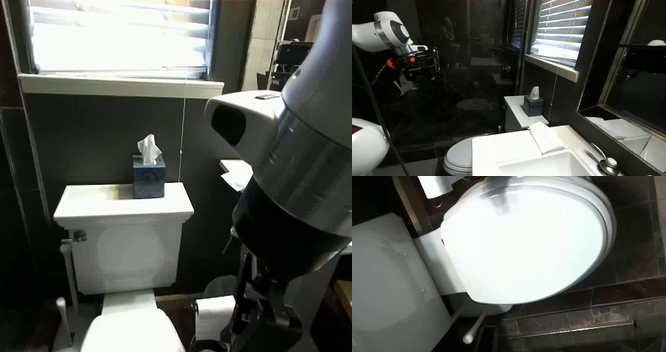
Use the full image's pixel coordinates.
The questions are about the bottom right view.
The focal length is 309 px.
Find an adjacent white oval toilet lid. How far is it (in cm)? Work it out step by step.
Location: (521, 241)
Edges: (454, 266), (600, 215)
Size in the image = sqrt((600 - 454)^2 + (266 - 215)^2) = 155 px
True size ≈ 44.7 cm
Distance from the camera = focal length * true size / size in the image = 309 * 44.7 / 155 = 89.1 cm
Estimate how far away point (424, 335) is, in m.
0.931
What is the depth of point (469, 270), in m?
0.927
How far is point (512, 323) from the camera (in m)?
1.230
